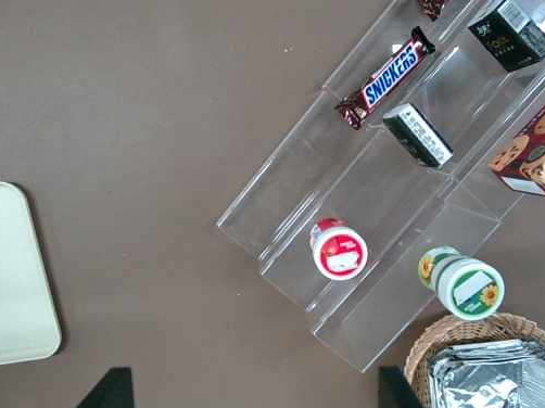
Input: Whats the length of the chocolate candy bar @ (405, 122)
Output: 3.0 inches
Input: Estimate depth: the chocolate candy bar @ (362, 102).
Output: 20.0 inches
